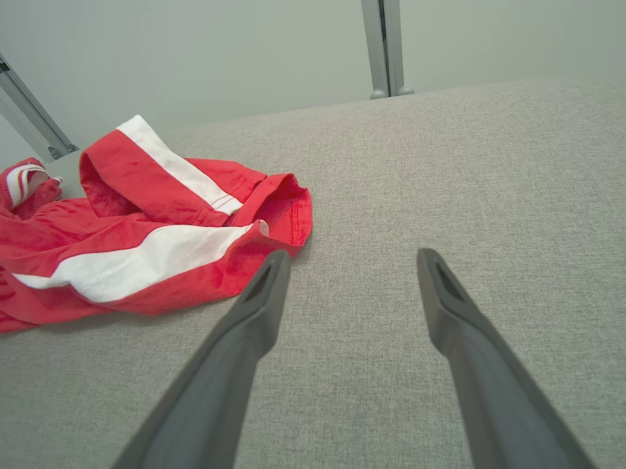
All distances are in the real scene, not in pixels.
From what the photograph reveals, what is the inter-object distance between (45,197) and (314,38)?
24.03 inches

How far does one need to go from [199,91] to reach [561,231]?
2.942 feet

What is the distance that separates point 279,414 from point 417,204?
0.180m

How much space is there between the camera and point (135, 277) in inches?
9.07

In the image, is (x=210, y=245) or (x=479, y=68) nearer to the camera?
(x=210, y=245)

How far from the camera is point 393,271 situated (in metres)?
0.219

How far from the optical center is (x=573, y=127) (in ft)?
0.919

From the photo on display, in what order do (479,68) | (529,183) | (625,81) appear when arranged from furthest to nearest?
(479,68)
(625,81)
(529,183)

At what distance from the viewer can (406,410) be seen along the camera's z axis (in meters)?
0.168

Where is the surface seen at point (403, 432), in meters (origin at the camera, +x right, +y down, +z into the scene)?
(0.048, 0.104, 0.164)

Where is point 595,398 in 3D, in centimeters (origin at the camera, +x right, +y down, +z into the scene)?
(14.1, 8.3, 14.5)

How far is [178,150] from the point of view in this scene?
1.475 feet

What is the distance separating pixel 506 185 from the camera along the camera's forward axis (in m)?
0.246

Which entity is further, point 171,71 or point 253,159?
point 171,71

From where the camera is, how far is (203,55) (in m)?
0.800

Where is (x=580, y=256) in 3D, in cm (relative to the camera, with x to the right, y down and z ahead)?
(17.2, 1.4, 19.0)

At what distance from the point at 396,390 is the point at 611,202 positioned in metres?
0.205

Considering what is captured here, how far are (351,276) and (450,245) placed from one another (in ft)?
0.242

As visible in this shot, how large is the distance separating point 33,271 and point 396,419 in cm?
26.2

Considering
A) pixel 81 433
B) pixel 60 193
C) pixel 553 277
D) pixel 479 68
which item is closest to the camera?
pixel 553 277

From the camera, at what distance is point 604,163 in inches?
9.36

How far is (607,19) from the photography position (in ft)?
1.838

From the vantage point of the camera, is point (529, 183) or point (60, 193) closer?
point (529, 183)
